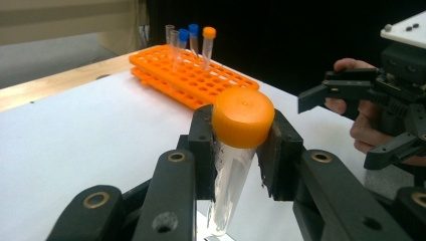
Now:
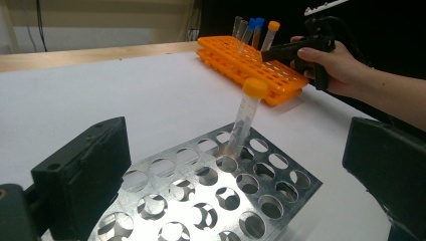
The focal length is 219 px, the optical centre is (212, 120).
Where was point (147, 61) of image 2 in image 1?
[69, 97]
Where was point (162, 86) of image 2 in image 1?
[87, 130]
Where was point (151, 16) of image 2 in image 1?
[93, 19]
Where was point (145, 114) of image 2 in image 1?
[61, 180]
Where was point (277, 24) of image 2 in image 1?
[213, 30]
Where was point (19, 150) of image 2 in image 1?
out of view
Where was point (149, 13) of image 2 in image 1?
[90, 16]
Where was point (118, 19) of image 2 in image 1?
[54, 28]
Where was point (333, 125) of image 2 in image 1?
hidden
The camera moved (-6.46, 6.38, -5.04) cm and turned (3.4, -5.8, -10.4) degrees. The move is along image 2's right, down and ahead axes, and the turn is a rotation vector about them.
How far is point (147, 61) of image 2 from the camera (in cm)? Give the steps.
Same point in image 1: (69, 97)
Lens distortion: small
Corrected for the turn = (69, 97) rotated by (-3.4, 5.8, 10.4) degrees = (104, 89)
Parallax in x = 104 - 147 = -43 px
Pixels from centre = 104 - 212 = -108 px
Depth = (focal length * move right - pixels from centre * move ahead) / parallax = (219 * (-6.46) - (-108) * (-5.04)) / (-43) = (-1414.74 - 544.32) / (-43) = -1959.06 / (-43) = 45.6 cm
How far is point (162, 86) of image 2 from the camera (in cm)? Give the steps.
Same point in image 1: (87, 130)
Lens distortion: small
Corrected for the turn = (87, 130) rotated by (-3.4, 5.8, 10.4) degrees = (114, 122)
Parallax in x = 114 - 162 = -48 px
Pixels from centre = 114 - 212 = -98 px
Depth = (focal length * move right - pixels from centre * move ahead) / parallax = (219 * (-6.46) - (-98) * (-5.04)) / (-48) = (-1414.74 - 493.92) / (-48) = -1908.66 / (-48) = 39.8 cm
